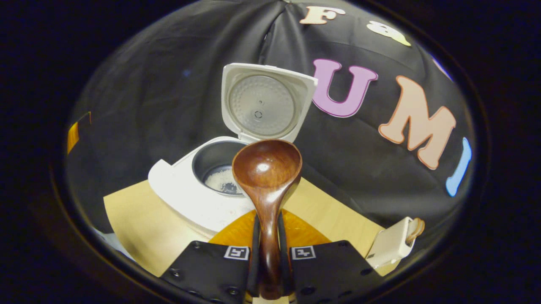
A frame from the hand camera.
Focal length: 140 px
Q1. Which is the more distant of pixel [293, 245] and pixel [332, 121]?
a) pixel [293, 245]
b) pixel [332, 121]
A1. b

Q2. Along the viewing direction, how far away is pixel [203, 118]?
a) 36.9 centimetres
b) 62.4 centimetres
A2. b

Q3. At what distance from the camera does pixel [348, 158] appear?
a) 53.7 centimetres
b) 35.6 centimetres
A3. a

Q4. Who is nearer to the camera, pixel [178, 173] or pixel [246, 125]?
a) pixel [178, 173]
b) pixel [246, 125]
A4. a

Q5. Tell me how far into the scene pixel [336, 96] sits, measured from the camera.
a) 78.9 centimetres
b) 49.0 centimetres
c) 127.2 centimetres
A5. b

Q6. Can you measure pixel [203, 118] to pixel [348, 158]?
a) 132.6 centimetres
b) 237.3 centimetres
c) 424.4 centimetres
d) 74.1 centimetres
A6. d

